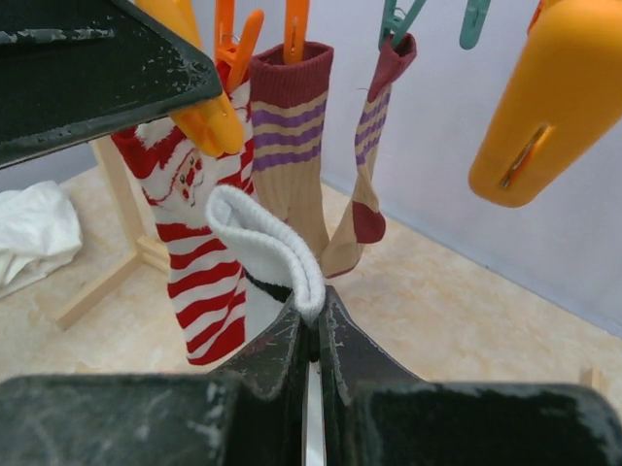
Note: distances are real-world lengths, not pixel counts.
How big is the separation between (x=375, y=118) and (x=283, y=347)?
317 millimetres

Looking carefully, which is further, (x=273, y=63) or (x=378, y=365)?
(x=273, y=63)

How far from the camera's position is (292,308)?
0.384 ft

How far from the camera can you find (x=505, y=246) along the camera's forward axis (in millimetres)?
616

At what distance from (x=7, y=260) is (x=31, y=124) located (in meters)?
0.539

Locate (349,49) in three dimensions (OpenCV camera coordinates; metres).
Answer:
(0.056, -0.266, 0.609)

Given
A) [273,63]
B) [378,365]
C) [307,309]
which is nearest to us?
[378,365]

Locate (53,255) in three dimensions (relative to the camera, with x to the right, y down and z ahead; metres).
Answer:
(-0.331, 0.030, 0.552)

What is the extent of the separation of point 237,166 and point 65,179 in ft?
2.001

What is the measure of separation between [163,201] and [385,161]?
0.505m

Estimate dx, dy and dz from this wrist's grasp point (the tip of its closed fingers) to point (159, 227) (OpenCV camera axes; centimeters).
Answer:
(-8.9, -2.5, 9.6)

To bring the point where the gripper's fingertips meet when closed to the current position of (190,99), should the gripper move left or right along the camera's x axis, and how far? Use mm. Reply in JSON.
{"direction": "left", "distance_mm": 39}

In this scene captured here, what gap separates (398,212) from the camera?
0.707 metres

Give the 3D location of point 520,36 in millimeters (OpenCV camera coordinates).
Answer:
(240, -225, 469)

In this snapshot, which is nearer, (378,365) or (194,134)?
(378,365)

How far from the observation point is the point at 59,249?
0.550 meters

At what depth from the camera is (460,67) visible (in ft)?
1.734

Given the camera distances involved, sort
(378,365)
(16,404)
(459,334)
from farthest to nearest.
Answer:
(459,334) → (378,365) → (16,404)

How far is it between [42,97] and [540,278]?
65.3cm

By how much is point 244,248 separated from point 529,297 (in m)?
0.569

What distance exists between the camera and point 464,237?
65.3cm

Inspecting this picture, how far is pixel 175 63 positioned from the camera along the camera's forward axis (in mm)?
127

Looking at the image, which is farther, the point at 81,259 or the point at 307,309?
the point at 81,259

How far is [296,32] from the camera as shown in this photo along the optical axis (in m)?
0.297

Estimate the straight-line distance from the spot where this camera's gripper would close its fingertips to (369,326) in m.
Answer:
0.416

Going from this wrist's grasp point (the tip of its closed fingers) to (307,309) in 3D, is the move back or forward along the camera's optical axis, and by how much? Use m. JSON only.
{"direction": "back", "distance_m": 0.032}

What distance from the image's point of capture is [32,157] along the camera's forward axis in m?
0.095
